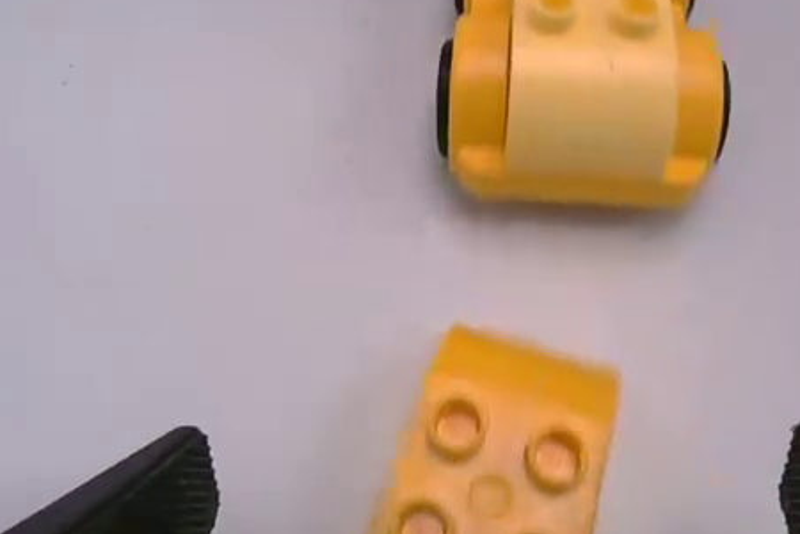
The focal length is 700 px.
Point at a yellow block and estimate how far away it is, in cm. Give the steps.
Position in the image: (479, 533)
Opposite edges: (393, 475), (592, 531)
Size in pixels = √((592 − 393)² + (531 − 475)²) = 207 px
Real size ≈ 3.1 cm
Distance from the camera = focal length × real size / size in pixels = 700 × 3.1 / 207 = 10.5 cm
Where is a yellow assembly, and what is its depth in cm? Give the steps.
Position in the image: (582, 95)
Opposite edges: (459, 20), (711, 35)
Size in pixels = √((711 − 459)² + (35 − 20)²) = 252 px
Real size ≈ 5.3 cm
Distance from the camera = focal length × real size / size in pixels = 700 × 5.3 / 252 = 14.7 cm
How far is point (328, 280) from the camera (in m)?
0.148
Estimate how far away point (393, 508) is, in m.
0.103
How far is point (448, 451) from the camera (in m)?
0.105
